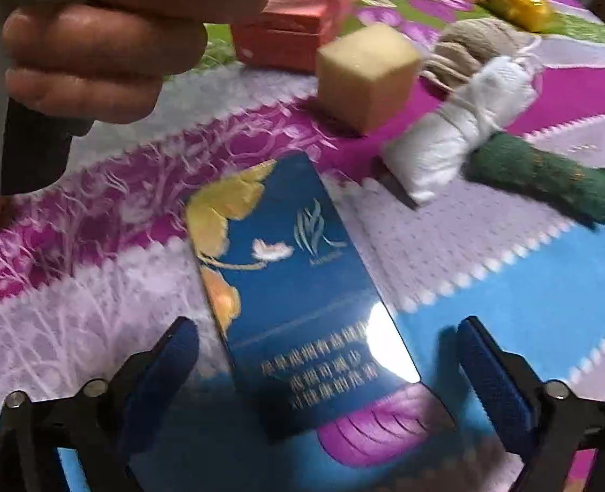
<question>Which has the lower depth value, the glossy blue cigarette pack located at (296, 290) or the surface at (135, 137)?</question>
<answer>glossy blue cigarette pack located at (296, 290)</answer>
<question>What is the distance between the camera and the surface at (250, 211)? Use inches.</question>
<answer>6.3</answer>
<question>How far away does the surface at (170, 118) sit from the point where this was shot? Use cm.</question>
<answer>20.2</answer>
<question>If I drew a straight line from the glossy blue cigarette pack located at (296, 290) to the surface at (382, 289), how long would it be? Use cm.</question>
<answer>4.0</answer>
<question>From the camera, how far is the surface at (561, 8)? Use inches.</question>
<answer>11.6</answer>
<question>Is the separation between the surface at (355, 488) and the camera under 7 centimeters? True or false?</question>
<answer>False.</answer>
